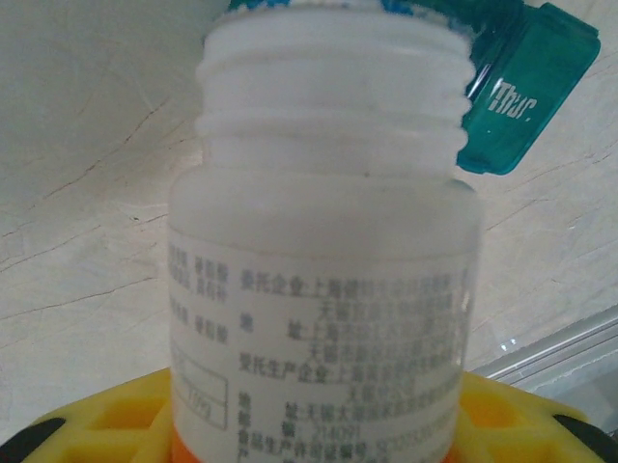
Query: In terms of depth, which comes first from the camera: the white bottle at column 323, row 279 or the open teal lid at column 526, row 101?
(A) the open teal lid (B) the white bottle
Result: (B)
Query: In terms of depth, which comes first from the camera: the surface at column 592, row 129 or the surface at column 351, row 237?
(A) the surface at column 351, row 237 (B) the surface at column 592, row 129
Result: (A)
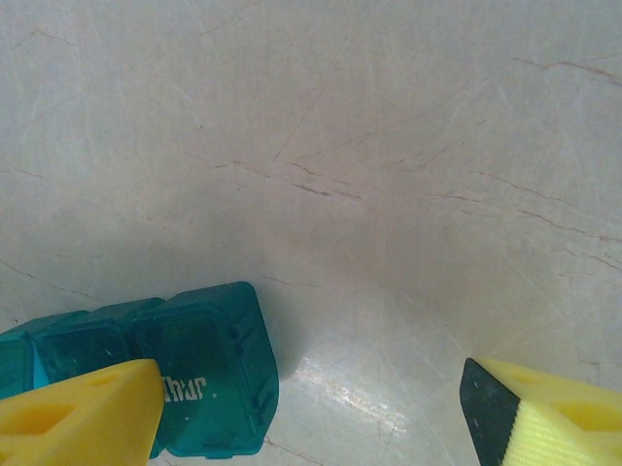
Query: In terms of depth, which comes first from the camera: the containers at column 209, row 374 or the surface at column 56, row 165?
(A) the containers at column 209, row 374 (B) the surface at column 56, row 165
Result: (A)
Query: In terms of depth, which comes first from the camera: the surface at column 362, row 352 or the surface at column 495, row 450?
(A) the surface at column 362, row 352 (B) the surface at column 495, row 450
Result: (B)
